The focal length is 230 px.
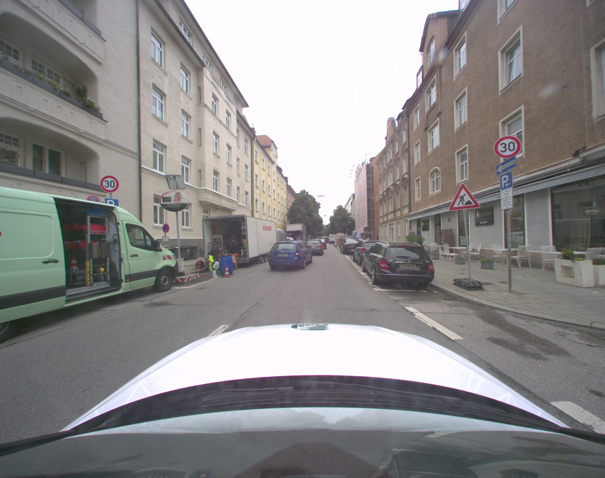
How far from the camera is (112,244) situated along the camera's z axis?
586 centimetres

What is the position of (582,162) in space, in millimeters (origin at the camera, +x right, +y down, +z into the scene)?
(8984, -2430, 7381)

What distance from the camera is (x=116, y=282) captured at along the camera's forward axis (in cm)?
579

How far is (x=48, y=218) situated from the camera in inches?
170

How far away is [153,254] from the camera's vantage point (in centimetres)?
678

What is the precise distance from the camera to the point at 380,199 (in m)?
36.2

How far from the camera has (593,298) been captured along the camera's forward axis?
5040 mm

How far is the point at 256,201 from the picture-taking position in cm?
3562

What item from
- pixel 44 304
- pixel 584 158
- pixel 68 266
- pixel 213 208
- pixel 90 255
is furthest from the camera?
pixel 213 208

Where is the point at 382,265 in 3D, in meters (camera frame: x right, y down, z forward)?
(2.31, 0.83, 6.89)

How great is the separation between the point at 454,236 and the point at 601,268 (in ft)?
30.6

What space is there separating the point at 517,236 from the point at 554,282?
16.5ft

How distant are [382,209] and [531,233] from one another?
26611 mm

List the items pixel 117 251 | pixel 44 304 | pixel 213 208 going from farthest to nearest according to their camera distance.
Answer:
pixel 213 208 → pixel 117 251 → pixel 44 304

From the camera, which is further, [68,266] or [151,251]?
[151,251]

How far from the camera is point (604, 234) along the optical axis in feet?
28.4

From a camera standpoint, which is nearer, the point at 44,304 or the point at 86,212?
the point at 44,304

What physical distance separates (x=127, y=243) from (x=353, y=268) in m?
9.11

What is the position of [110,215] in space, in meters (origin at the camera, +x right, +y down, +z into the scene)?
(-5.13, -0.58, 5.91)

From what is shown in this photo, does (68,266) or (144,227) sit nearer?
(68,266)

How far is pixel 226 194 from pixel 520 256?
895 inches

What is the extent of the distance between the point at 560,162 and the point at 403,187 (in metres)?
17.6

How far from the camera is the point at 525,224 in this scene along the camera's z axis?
9513 mm
